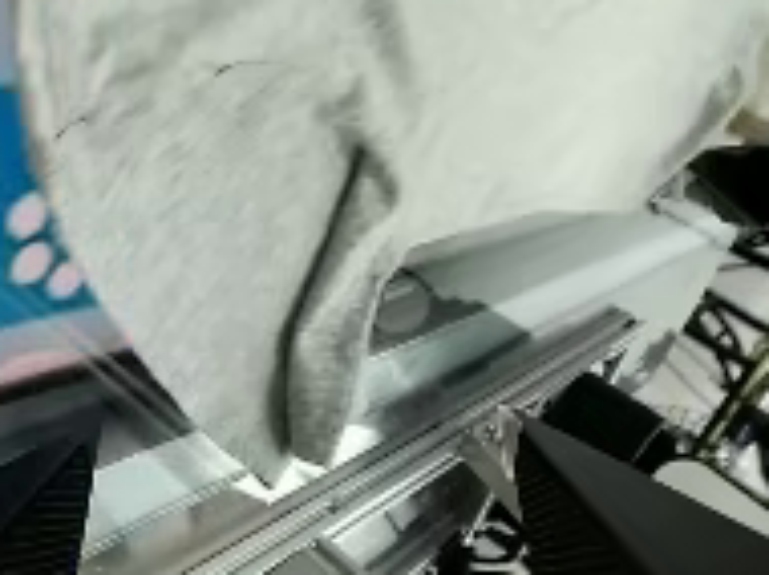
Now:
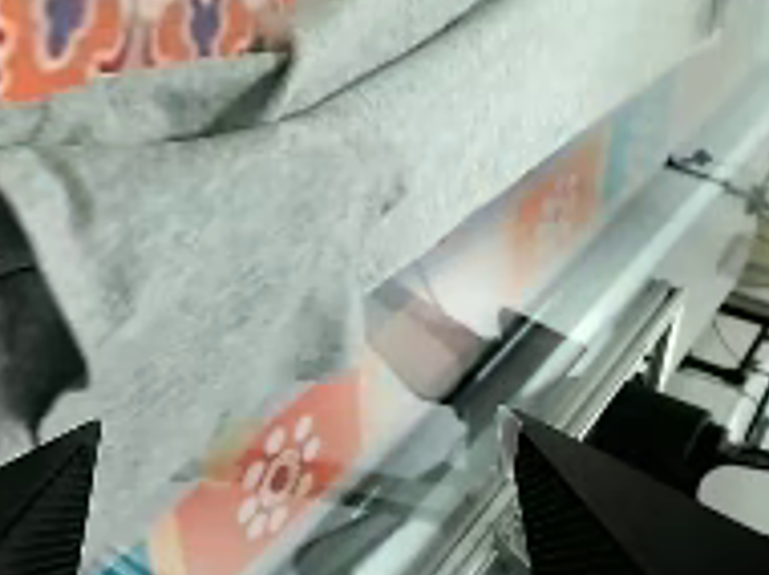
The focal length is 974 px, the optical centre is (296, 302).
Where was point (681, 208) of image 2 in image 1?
[672, 233]
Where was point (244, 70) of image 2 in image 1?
out of view
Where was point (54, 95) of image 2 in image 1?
out of view
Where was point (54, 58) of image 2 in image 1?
out of view
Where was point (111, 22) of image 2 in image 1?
out of view
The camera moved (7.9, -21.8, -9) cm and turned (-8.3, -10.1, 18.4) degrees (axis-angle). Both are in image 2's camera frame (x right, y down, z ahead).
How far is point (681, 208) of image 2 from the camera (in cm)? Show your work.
Same point in image 1: (672, 233)
Lens distortion: small
With the camera's turn undone = (672, 233) rotated by (8.3, 10.1, -18.4) degrees = (827, -82)
Disparity in y = -82 - 208 = -290 px
Pixels from centre = -82 - 302 = -384 px
Depth = (focal length * move down - pixels from centre * move ahead) / disparity = (974 * (-21.8) - (-384) * (-9)) / (-290) = (-21233.2 - 3456) / (-290) = -24689.2 / (-290) = 85.1 cm
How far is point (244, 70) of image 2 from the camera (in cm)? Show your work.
Same point in image 1: out of view, so can't triangulate
Estimated depth ≈ 34.9 cm
